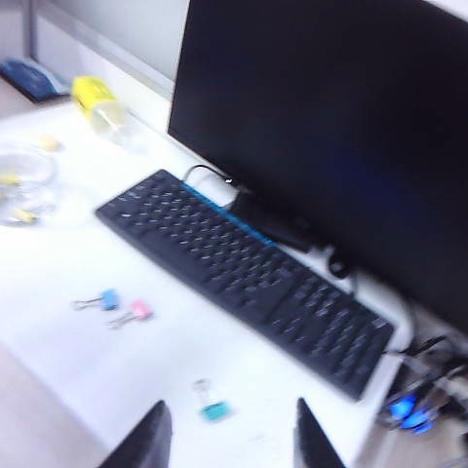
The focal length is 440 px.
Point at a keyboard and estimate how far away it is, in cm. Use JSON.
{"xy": [190, 236], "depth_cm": 63.9}
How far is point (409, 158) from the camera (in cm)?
51.5
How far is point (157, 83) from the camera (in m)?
0.810
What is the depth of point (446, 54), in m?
0.450
